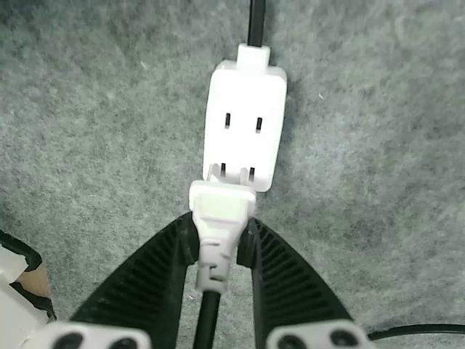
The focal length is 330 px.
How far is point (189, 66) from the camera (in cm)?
13.6
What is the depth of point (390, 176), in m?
0.15
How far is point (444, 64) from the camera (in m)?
0.12
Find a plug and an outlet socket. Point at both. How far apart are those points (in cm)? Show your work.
Plug: pixel (219, 212), depth: about 12.1 cm
Outlet socket: pixel (245, 120), depth: about 12.6 cm
Gap across the image: about 3.6 cm
Depth gap = 12.6 - 12.1 = 0.5 cm
Straight-line distance = sqrt(gap across the image^2 + depth gap^2) = sqrt(3.6^2 + 0.5^2) = 3.6 cm
